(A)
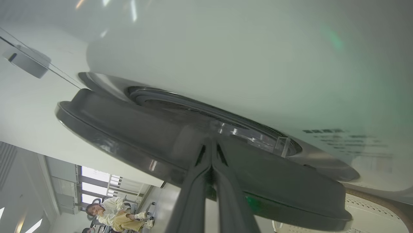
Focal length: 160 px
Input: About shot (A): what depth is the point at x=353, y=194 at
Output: 346 millimeters or so.
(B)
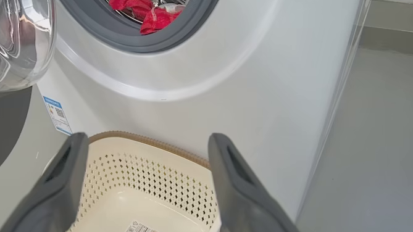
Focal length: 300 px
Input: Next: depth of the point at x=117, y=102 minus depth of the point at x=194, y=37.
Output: That's about 132 millimeters.
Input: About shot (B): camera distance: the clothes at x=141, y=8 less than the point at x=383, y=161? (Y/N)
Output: Y
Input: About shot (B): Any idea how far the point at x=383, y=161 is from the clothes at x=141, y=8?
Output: I'd say 559 millimeters.
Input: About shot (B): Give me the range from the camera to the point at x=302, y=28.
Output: 320 millimeters.
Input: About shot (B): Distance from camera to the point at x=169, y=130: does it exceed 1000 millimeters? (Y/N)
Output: N
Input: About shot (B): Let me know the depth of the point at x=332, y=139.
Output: Looks like 726 millimeters.
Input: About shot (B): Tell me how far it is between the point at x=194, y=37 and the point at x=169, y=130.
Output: Best guess: 176 millimeters.
